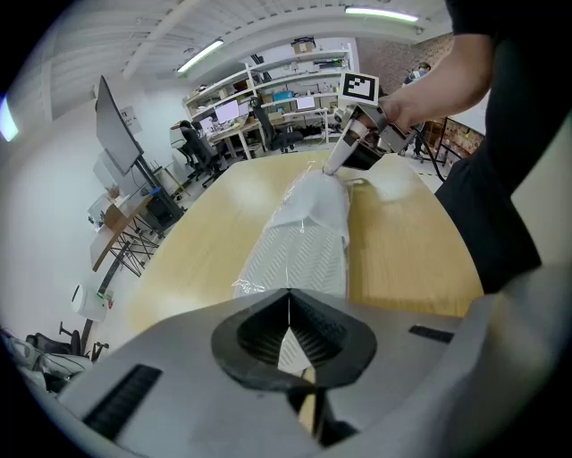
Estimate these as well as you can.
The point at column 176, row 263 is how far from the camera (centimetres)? 21.5 centimetres
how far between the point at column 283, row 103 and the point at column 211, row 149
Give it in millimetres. 2024 millimetres
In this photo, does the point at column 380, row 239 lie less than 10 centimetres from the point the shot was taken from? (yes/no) No
